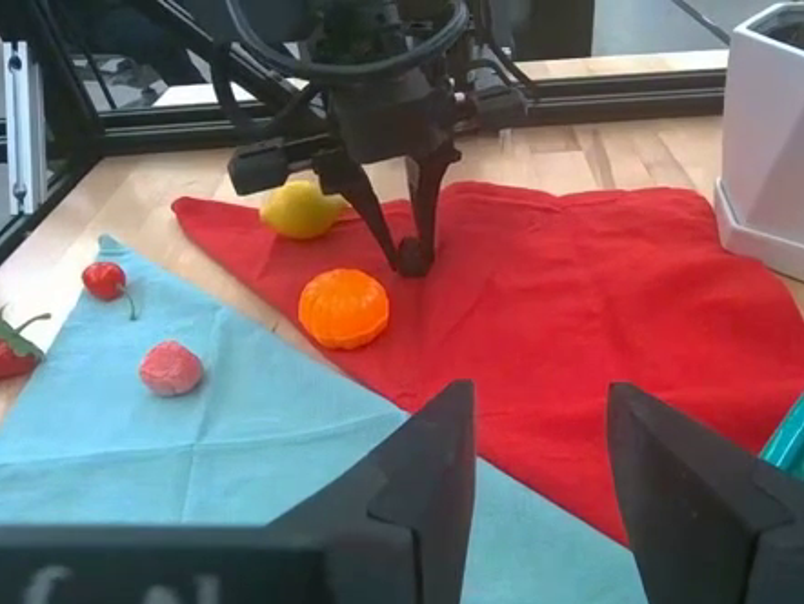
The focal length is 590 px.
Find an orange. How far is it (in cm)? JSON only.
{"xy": [344, 308], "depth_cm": 34.6}
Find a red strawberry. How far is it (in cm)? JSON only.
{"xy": [4, 355], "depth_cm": 33.9}
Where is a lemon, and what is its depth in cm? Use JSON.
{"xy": [299, 211], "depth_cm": 42.7}
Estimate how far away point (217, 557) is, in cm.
3.5
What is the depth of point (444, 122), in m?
0.319
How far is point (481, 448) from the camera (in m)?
0.295
